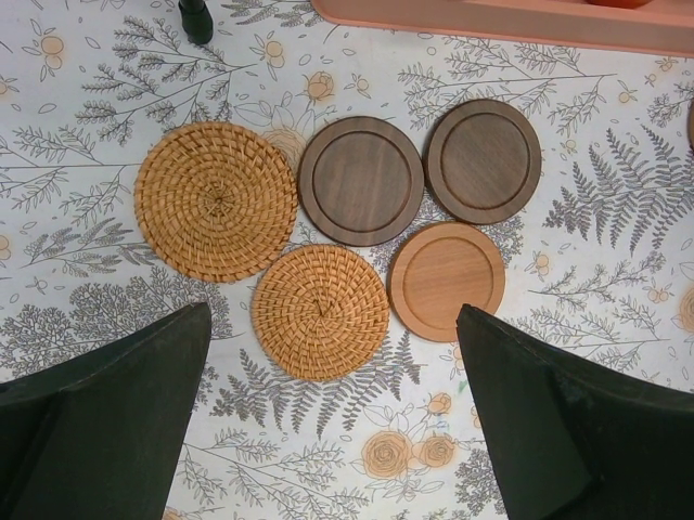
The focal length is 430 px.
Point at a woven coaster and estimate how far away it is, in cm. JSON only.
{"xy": [215, 190], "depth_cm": 28.4}
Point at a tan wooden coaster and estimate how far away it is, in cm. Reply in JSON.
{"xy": [449, 265], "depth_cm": 31.2}
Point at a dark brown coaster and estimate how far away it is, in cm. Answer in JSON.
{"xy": [360, 170], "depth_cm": 29.5}
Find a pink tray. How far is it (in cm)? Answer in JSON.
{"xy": [658, 27], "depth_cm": 28.7}
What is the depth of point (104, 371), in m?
0.086
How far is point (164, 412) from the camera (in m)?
0.111
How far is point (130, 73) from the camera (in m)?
0.273
